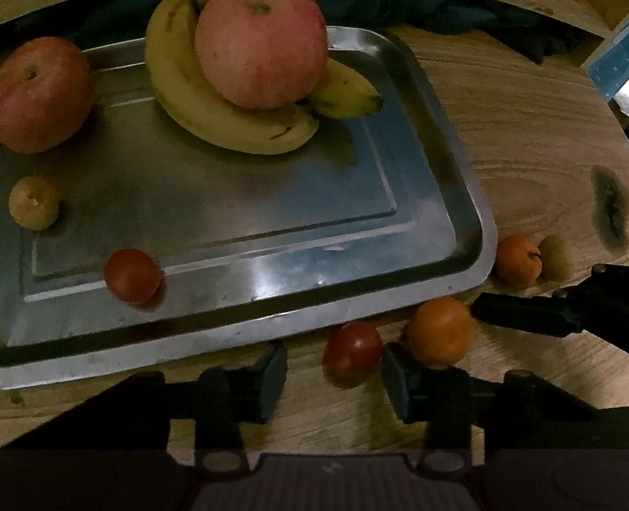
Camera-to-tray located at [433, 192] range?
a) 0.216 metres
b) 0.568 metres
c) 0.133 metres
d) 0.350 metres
a
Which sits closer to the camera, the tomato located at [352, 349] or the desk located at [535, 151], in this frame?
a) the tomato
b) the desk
a
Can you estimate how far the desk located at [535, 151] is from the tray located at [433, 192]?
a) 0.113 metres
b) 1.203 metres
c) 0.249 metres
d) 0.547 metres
a
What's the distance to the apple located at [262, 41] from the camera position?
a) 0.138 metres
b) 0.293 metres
a
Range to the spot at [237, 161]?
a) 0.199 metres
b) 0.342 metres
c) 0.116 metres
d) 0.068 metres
a
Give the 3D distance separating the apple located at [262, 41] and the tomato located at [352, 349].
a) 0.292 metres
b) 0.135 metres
b
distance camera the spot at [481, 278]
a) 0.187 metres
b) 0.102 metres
a
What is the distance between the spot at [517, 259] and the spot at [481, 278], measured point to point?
0.025 metres
